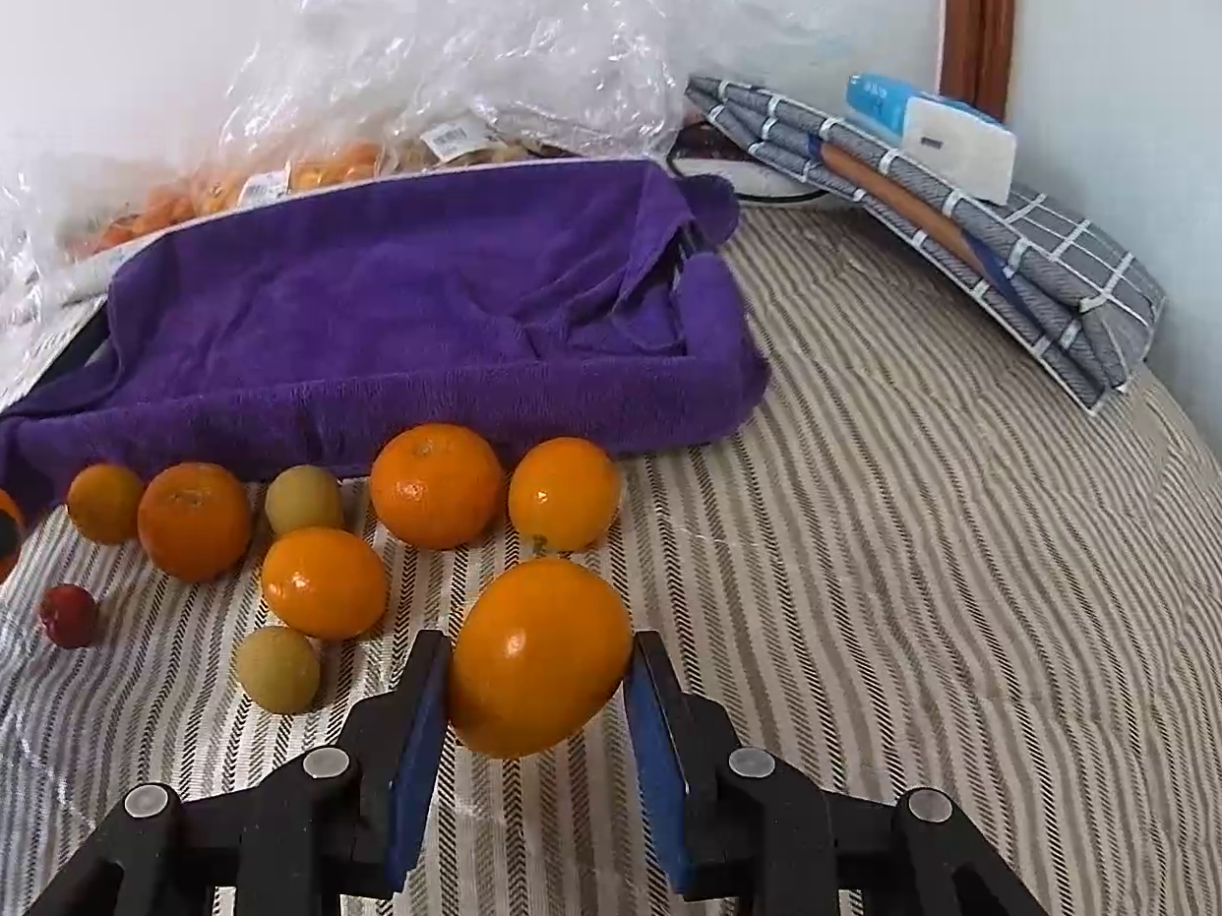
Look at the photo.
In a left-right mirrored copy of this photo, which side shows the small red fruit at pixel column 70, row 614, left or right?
Right.
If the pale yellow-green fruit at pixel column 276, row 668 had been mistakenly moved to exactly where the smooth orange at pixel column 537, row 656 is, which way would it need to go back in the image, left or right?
Left.
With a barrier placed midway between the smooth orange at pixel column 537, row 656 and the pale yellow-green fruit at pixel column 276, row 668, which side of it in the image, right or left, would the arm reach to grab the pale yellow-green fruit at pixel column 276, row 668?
Left.
